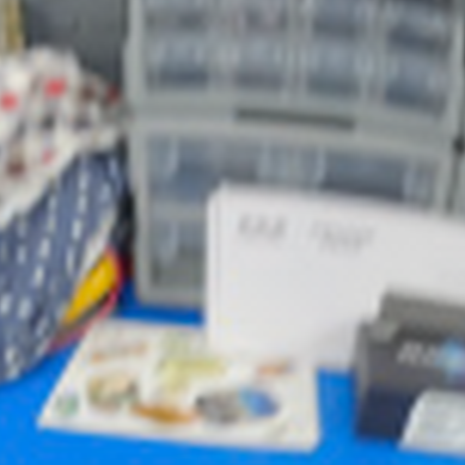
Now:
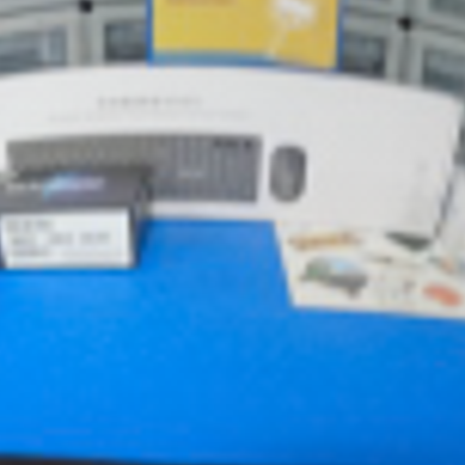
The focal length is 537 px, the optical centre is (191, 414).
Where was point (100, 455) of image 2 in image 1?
out of view
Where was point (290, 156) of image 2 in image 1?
out of view
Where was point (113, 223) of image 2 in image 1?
out of view
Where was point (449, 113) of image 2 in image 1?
out of view
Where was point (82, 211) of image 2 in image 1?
out of view
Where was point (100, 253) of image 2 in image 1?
out of view
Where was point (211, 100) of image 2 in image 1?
out of view
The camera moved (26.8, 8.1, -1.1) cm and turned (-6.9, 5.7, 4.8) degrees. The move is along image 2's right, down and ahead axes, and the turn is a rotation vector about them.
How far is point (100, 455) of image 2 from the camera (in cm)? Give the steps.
Same point in image 1: out of view, so can't triangulate
Depth ≈ 27.5 cm
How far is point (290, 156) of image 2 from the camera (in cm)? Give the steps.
Same point in image 1: out of view, so can't triangulate
Depth ≈ 41.5 cm
